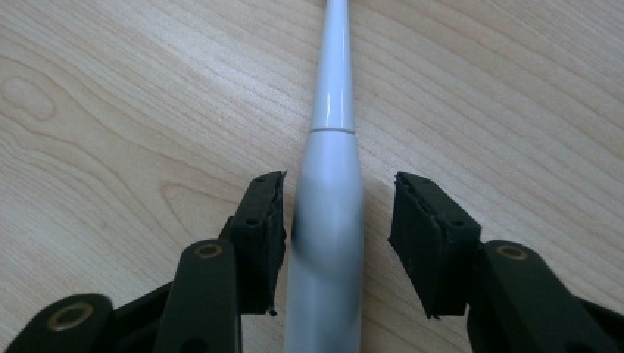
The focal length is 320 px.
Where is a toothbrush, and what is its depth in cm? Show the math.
Location: (324, 305)
Opposite edges: (299, 175), (361, 177)
Span in the image = √((361 − 299)² + (177 − 175)²) = 62 px
True span ≈ 1.8 cm
Depth = focal length × true span / span in the image = 320 × 1.8 / 62 = 9.3 cm
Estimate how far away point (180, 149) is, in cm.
12.4
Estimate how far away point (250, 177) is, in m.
0.122
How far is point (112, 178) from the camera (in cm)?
12.3
